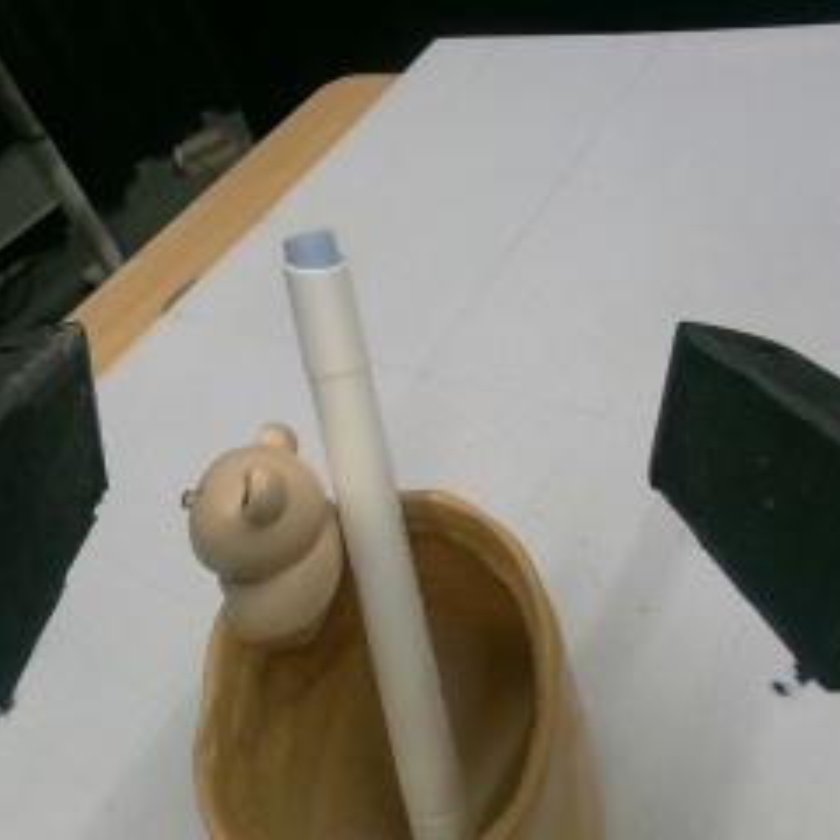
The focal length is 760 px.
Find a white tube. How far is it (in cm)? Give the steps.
Pixel: (320, 295)
Opposite edges: (347, 543), (405, 530)
Apparent size = sqrt((405 - 347)**2 + (543 - 530)**2) = 59 px
Physical size ~ 1.2 cm
Depth = focal length * physical size / apparent size = 760 * 1.2 / 59 = 15.5 cm
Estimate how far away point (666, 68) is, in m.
0.40
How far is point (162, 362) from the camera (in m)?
0.35
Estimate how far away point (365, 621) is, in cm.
15.1
